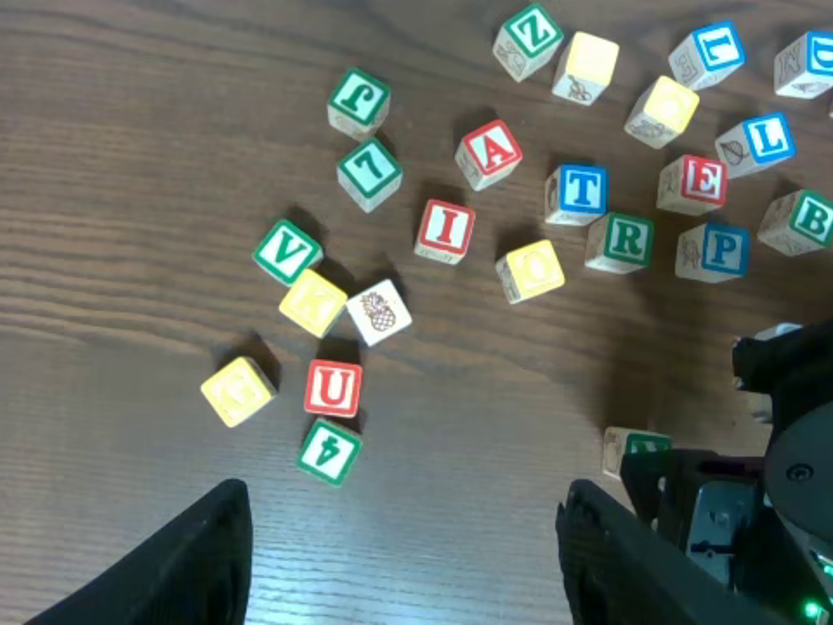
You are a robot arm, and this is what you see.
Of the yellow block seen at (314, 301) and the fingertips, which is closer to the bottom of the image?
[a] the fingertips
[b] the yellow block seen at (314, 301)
a
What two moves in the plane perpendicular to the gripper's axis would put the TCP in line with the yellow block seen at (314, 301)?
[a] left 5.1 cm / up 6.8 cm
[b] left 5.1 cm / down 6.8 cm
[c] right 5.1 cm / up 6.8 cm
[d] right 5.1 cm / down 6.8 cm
b
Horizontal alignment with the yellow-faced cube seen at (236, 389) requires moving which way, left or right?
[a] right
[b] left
b
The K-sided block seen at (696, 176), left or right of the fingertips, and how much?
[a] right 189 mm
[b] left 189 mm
a
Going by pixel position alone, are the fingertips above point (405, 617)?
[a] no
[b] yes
b
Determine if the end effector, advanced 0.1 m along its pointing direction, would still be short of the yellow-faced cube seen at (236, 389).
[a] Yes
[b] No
a
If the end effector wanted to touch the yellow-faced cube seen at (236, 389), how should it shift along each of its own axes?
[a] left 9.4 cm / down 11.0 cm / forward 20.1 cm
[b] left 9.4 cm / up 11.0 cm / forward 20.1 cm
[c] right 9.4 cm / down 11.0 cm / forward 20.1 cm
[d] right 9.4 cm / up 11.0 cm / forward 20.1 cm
a
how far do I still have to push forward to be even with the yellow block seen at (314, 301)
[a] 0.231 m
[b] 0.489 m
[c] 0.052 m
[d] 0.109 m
a
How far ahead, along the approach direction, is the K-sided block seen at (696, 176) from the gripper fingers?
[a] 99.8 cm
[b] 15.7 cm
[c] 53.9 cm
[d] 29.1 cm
d
